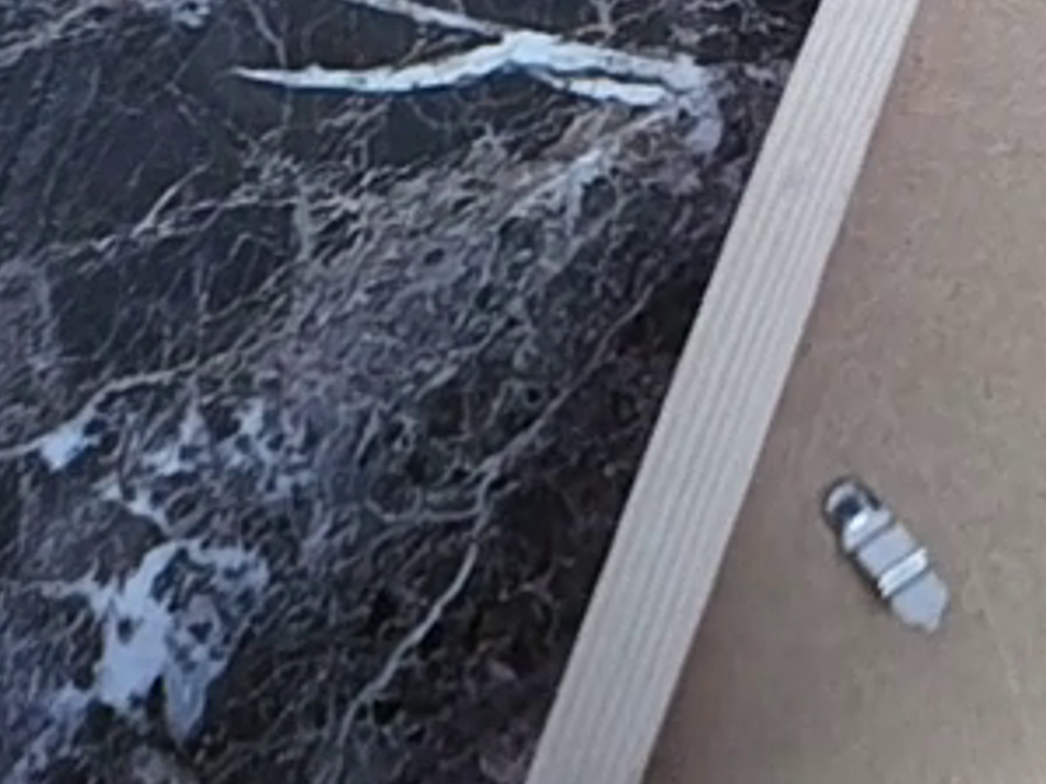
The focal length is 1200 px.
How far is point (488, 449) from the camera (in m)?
0.18
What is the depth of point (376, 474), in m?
0.17
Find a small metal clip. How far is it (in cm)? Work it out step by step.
Pixel: (879, 544)
Opposite edges: (830, 487), (940, 619)
Span in pixels = sqrt((940 - 830)^2 + (619 - 487)^2) = 172 px
Physical span ≈ 2.6 cm
Distance from the camera = focal length * physical span / span in pixels = 1200 * 2.6 / 172 = 18.1 cm
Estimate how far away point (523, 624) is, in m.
0.17
